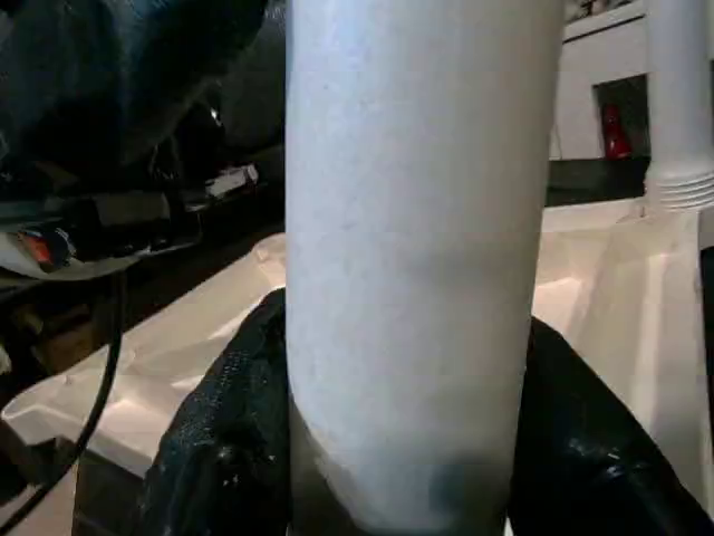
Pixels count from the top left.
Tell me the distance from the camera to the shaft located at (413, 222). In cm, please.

approximately 5.9 centimetres

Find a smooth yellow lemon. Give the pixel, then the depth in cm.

smooth yellow lemon not visible

